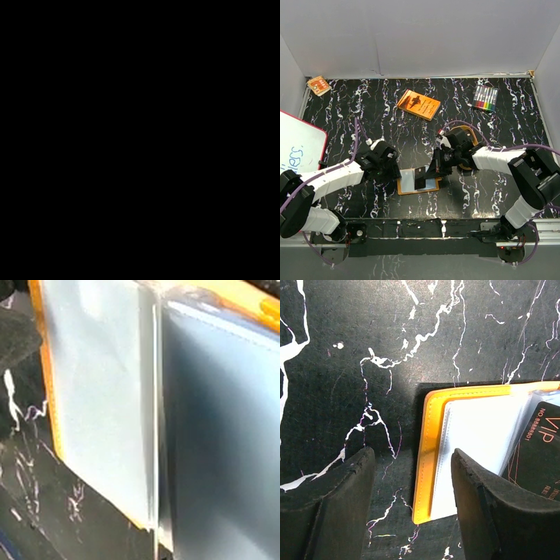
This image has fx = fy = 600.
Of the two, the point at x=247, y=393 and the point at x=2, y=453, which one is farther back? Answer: The point at x=2, y=453.
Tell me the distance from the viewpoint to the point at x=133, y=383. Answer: 176 mm.
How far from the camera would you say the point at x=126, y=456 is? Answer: 194 mm.
